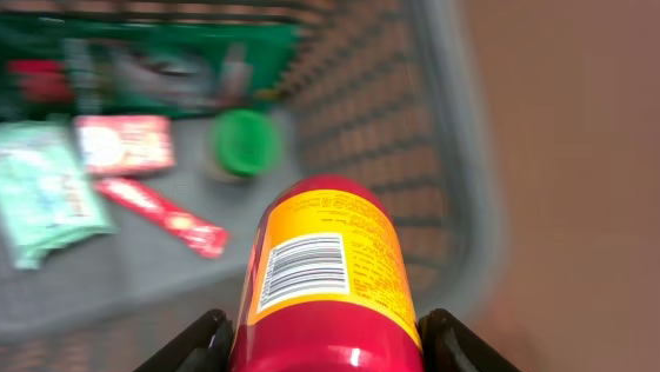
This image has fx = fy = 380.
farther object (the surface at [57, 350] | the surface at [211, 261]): the surface at [211, 261]
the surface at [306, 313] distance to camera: 3.3 in
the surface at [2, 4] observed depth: 9.8 in
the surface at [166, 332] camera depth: 12.4 in
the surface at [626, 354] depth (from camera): 18.6 in
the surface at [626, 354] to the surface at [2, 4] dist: 27.9 in
